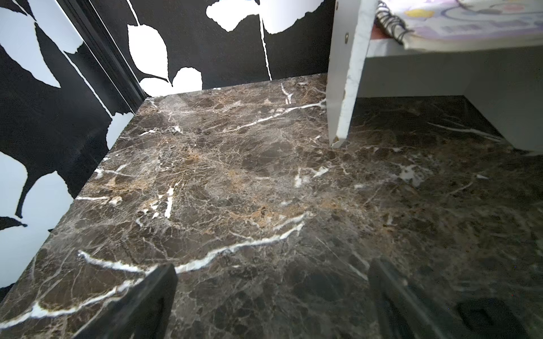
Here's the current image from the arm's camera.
### If the end effector travels 12 cm straight along where it's pointed, does it stop short of the notebook? Yes or no?
no

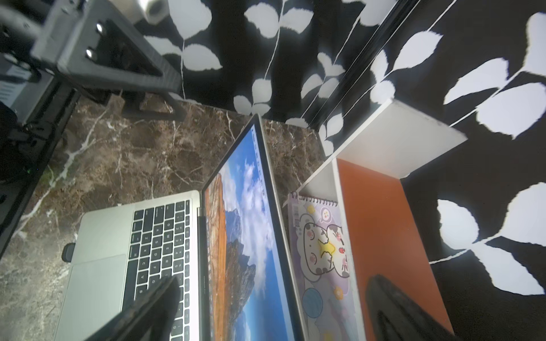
### If the end effector travels 8 cm straight along where it's pointed, does it stop short of the laptop lid? Yes or no?
no

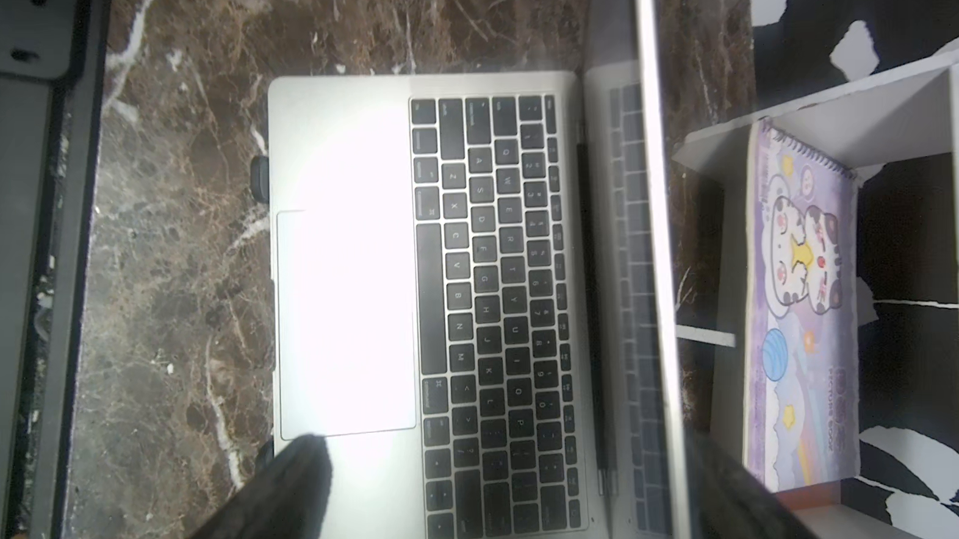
### If the end effector travels 6 cm straight along where it's pointed, does it stop short of the laptop? Yes or no?
yes

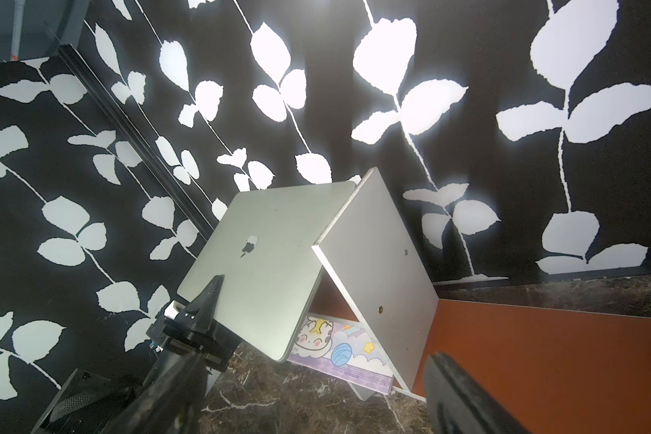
### If the end effector travels 40 cm straight along where it's pointed, does it stop short of the laptop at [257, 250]? Yes or no?
no

